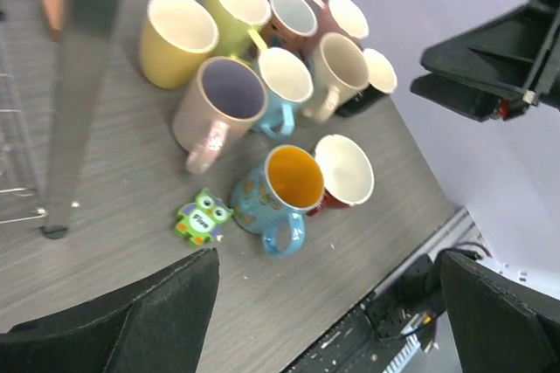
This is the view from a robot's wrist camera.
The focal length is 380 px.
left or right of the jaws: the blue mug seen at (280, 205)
I'm going with left.

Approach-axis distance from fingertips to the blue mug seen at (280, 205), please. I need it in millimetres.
210 millimetres ahead.

